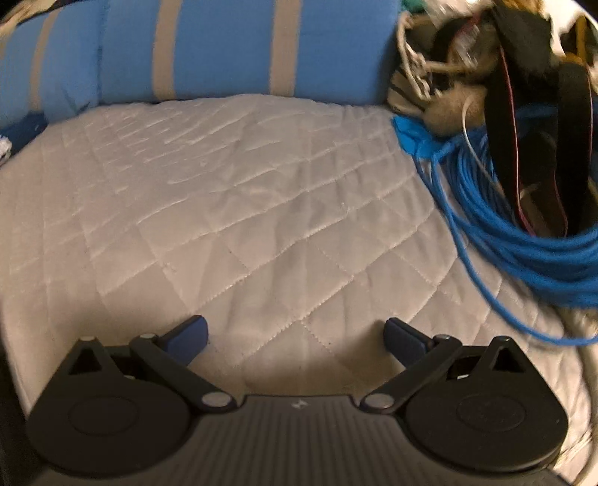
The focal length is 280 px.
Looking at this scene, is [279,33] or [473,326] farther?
[279,33]

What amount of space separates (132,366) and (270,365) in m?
0.08

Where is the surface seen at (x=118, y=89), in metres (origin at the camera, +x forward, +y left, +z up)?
(0.369, 0.334, 0.305)

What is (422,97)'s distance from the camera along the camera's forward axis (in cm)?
33.2

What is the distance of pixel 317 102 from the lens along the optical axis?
1.274 ft

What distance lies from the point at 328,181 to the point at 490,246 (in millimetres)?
160

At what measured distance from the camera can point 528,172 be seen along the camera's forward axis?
0.21 metres

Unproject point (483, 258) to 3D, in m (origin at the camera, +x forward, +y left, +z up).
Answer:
(0.197, -0.153, -0.004)

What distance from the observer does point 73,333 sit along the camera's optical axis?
0.13 meters

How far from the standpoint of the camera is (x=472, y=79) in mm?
275

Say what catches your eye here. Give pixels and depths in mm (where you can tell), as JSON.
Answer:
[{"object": "shirt", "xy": [15, 138]}, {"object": "blue cable coil", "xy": [521, 234]}, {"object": "blue striped pillow", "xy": [231, 48], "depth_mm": 340}]

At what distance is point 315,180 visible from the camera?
0.26 m

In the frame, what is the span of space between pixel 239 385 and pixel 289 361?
0.095 feet

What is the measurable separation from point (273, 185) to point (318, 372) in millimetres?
166

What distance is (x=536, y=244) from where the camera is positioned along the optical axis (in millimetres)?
168

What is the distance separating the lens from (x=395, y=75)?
0.35 metres

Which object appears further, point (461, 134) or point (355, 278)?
point (461, 134)

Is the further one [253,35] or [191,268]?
[253,35]
